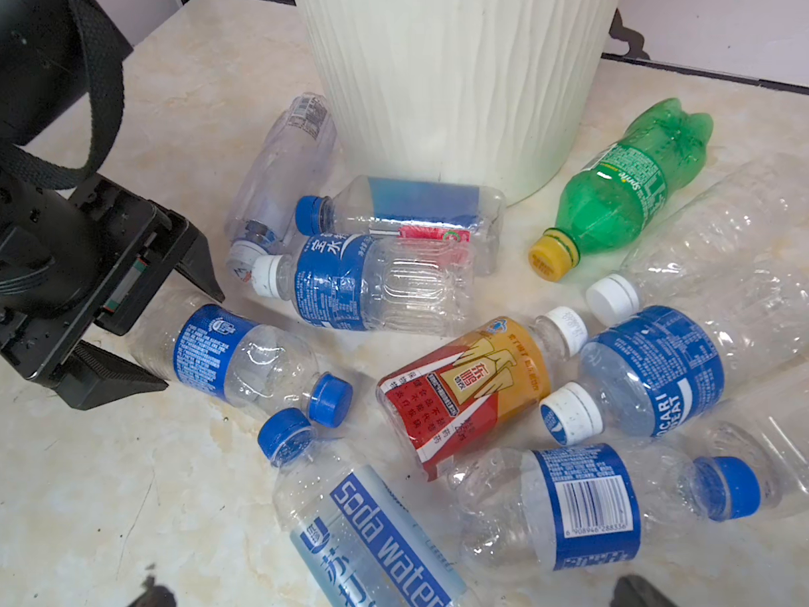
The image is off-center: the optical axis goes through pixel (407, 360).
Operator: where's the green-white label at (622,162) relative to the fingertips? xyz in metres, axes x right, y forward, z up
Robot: [0.160, 0.216, 0.171]
